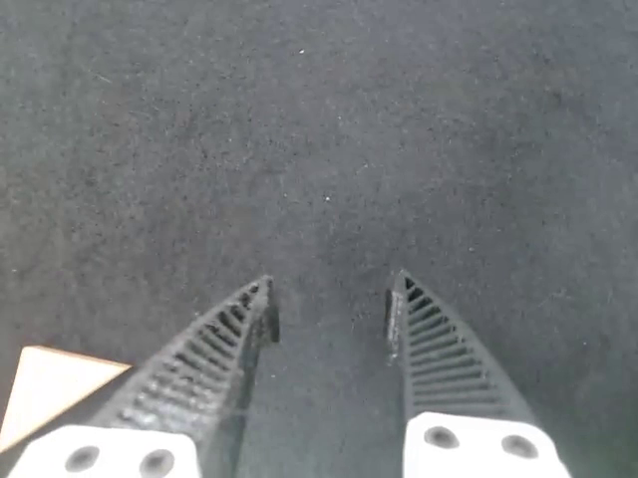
<question>Taking depth into account, what's the distance between the spot at pixel [185, 43] and the pale triangle seen at [50, 389]?
[1] 7.7 cm
[2] 14.1 cm</question>
<answer>2</answer>
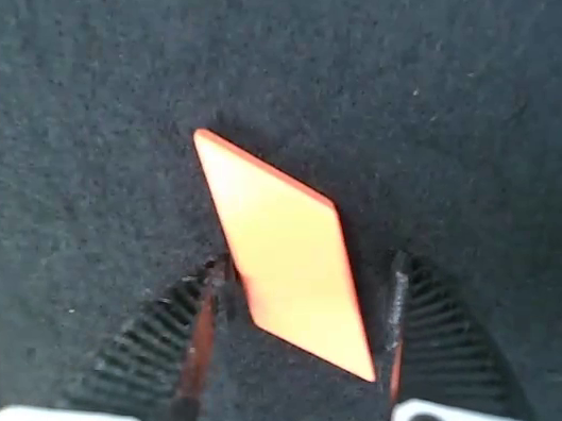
<question>Taking depth into account, what's the distance between the flat orange parallelogram seen at [285, 253] and the spot at pixel [239, 40]?
[1] 9.2 cm
[2] 5.1 cm
[3] 16.8 cm</question>
<answer>2</answer>
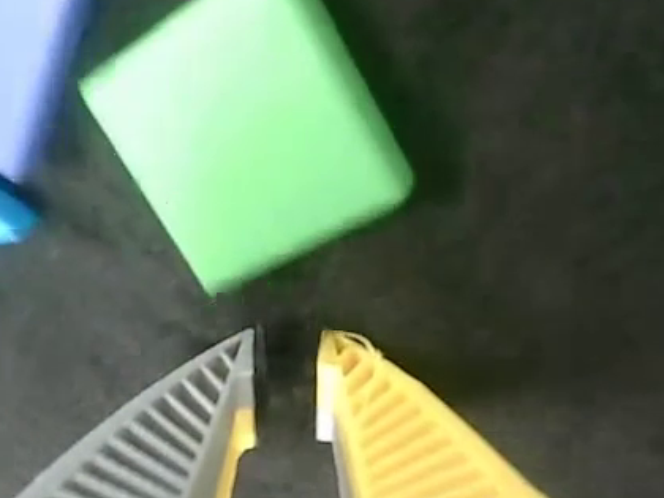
<question>Taking depth into account, what's the distance between the green square seen at [247, 138] and the spot at pixel [457, 128]?
[1] 1.8 cm
[2] 3.3 cm</question>
<answer>2</answer>
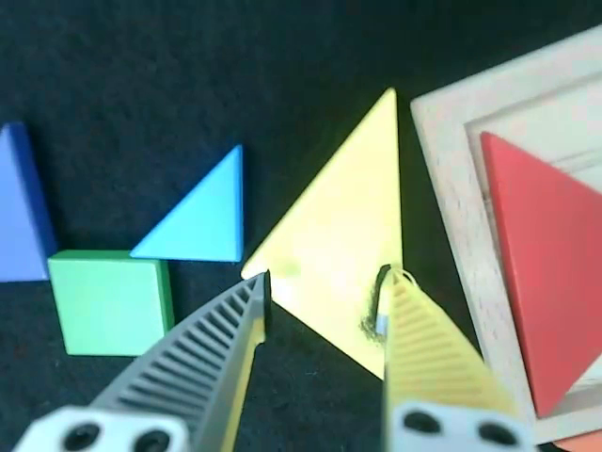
<question>Taking depth into account, what's the distance between the light blue triangle seen at [202, 220] and the green square seen at [111, 300]?
[1] 8.2 cm
[2] 3.9 cm</question>
<answer>2</answer>
